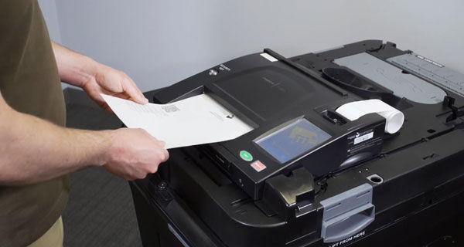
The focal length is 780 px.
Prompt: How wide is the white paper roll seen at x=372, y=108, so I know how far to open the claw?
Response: approximately 0.2 feet

